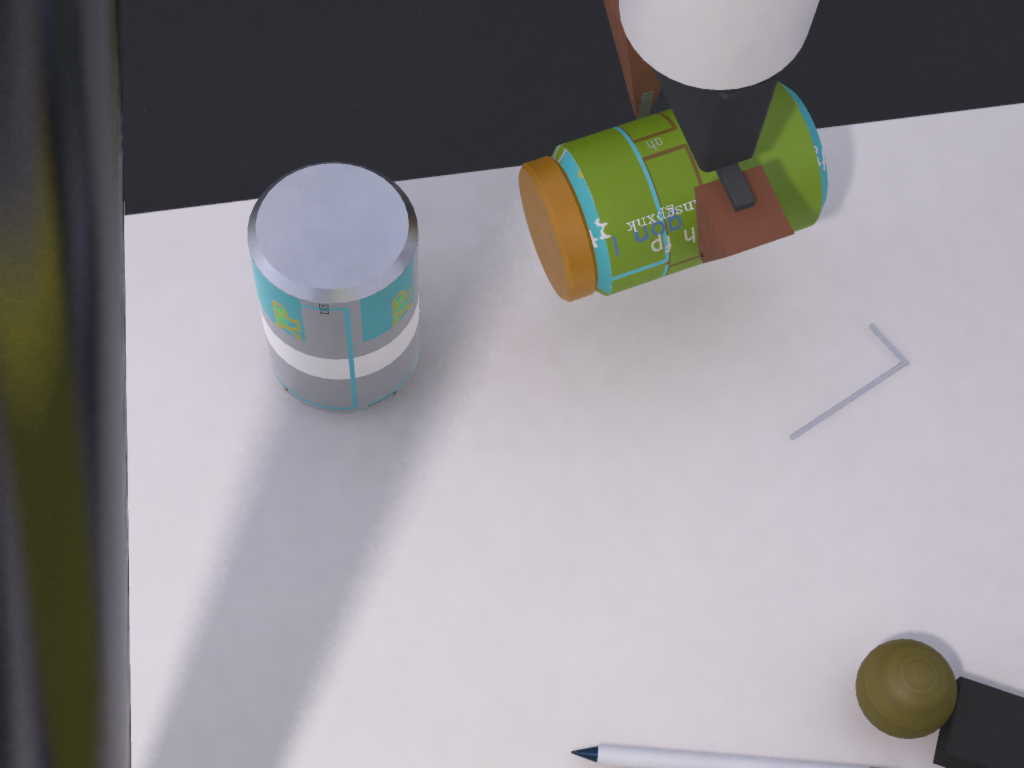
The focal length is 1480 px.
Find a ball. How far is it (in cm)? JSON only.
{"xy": [906, 689], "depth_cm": 62.4}
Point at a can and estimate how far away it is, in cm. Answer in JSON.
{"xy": [337, 284], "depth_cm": 62.5}
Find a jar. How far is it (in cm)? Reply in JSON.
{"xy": [644, 197], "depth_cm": 66.3}
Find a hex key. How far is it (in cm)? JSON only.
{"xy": [859, 391], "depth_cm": 73.6}
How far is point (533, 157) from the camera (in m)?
1.573
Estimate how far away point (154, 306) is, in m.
0.743
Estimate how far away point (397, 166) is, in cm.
155.8
